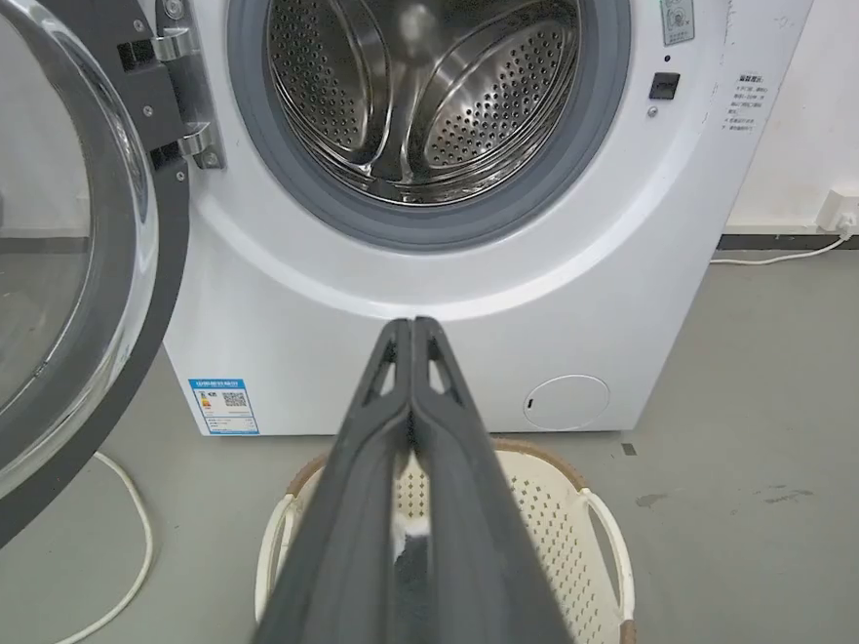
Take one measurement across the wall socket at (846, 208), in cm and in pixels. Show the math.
Actual size: about 10.0 cm
Endpoints: (835, 232), (856, 189)
Size in pixels = sqrt((856 - 835)^2 + (232 - 189)^2) = 48 px
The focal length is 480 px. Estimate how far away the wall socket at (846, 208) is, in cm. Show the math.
Distance = focal length * actual size / size in pixels = 480 * 10.0 / 48 = 100.0 cm
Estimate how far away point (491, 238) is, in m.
0.50
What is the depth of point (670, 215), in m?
0.46
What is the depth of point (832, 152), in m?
0.98
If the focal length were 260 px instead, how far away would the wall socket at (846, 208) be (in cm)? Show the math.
Distance = focal length * actual size / size in pixels = 260 * 10.0 / 48 = 54.2 cm
